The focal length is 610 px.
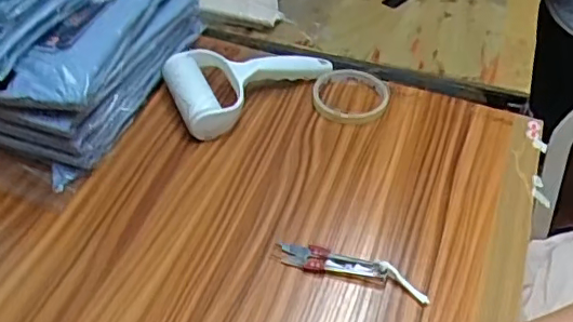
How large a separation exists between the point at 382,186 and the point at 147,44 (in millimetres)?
291

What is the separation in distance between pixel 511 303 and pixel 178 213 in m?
0.31

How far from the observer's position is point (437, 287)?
0.53 metres

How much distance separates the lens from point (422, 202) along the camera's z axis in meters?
0.60

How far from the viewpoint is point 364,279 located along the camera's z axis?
537mm

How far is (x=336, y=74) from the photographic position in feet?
2.38

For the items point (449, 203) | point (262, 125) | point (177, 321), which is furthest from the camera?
point (262, 125)

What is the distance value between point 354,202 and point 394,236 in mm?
53

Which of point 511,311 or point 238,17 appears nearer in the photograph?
point 511,311

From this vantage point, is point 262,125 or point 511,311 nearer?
point 511,311

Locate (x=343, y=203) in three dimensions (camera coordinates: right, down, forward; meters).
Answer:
(0.056, 0.042, 0.602)

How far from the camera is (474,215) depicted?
0.59 metres

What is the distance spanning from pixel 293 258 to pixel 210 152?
0.522 ft

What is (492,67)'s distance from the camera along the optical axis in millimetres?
762

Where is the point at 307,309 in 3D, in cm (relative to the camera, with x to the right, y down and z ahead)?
(1.8, 12.7, 52.0)

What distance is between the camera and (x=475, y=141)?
663mm

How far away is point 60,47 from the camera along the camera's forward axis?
580 millimetres

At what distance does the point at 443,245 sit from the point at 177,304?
24.7 cm

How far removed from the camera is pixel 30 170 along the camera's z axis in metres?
0.60

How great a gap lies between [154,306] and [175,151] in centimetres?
17.9

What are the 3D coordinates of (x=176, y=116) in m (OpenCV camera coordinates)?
(-0.120, -0.049, 0.667)

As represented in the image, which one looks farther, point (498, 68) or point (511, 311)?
point (498, 68)

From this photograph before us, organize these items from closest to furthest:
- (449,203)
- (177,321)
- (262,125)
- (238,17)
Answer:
(177,321) → (449,203) → (262,125) → (238,17)
